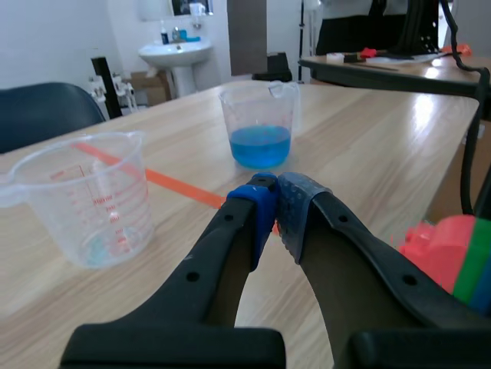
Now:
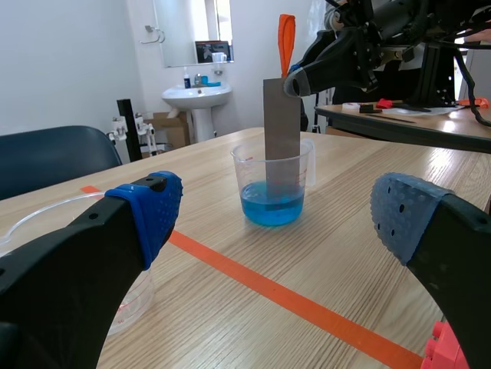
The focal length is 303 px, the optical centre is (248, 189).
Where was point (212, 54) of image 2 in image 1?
[190, 6]
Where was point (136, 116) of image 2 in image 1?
[113, 75]
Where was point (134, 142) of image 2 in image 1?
[114, 104]
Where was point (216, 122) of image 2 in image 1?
[198, 80]
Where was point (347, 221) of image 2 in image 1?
[332, 161]
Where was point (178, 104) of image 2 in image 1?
[156, 61]
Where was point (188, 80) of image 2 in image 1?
[165, 35]
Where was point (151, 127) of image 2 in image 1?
[130, 87]
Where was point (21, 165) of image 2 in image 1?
[0, 126]
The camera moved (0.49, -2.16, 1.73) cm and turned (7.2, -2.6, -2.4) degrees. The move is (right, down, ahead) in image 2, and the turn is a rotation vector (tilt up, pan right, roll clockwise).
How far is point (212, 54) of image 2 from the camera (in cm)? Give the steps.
Match in image 1: (190, 6)
Lens distortion: small
With the camera's turn undone = (190, 6) rotated by (-7.2, 2.6, 2.4) degrees = (214, 54)
Disparity in x = 214 − 212 = 2 px, too small to triangulate
Estimated depth ≈ 257.3 cm
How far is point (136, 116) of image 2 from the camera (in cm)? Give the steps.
Match in image 1: (113, 75)
Lens distortion: small
With the camera's turn undone = (113, 75) rotated by (-7.2, 2.6, 2.4) degrees = (138, 113)
Disparity in y = 113 − 116 = -3 px, too small to triangulate
Estimated depth ≈ 192.9 cm
